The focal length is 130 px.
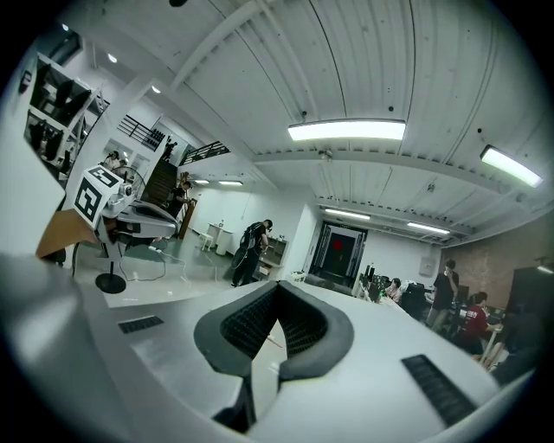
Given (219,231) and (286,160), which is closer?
(286,160)

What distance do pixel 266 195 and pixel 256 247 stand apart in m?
2.01

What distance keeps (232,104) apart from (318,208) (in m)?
3.86

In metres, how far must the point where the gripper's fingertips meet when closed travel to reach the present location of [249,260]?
2.57

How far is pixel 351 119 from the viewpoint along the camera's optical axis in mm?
969

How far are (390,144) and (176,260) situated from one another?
156.89 inches

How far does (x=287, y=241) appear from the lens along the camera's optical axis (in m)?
3.23

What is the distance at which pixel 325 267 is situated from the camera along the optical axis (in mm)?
5074

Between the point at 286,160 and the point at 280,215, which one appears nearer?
the point at 286,160

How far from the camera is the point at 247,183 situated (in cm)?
466.2

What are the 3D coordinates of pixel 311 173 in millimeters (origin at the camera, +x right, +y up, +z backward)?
(777, 1020, -2891)

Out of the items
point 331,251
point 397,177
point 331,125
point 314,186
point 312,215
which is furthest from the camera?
point 331,251

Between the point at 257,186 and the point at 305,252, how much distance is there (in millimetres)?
2743

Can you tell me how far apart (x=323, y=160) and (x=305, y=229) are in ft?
7.16

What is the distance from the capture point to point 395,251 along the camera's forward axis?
3.69 m

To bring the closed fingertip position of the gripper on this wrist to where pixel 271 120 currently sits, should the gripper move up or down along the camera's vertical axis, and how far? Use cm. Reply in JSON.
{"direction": "up", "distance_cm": 156.1}

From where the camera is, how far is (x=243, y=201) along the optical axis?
4468 mm

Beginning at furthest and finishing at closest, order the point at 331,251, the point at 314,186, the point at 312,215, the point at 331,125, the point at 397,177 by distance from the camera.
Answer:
the point at 331,251, the point at 312,215, the point at 314,186, the point at 397,177, the point at 331,125

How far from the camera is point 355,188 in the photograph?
2.75m

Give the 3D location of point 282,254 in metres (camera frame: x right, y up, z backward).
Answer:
(0.127, -0.909, -3.135)

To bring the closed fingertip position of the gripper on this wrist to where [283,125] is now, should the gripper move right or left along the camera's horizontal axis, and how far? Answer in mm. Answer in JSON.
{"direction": "right", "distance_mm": 101}

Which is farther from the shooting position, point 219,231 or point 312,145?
point 219,231

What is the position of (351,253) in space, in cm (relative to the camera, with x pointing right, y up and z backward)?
(298.1, -142.2, -476.1)

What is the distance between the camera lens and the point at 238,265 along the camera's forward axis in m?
2.47

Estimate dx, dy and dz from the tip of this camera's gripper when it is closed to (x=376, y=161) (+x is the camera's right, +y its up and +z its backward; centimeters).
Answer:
(143.7, 86.4, -143.2)

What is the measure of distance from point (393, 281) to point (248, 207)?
4637 mm

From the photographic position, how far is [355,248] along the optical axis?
4.75m
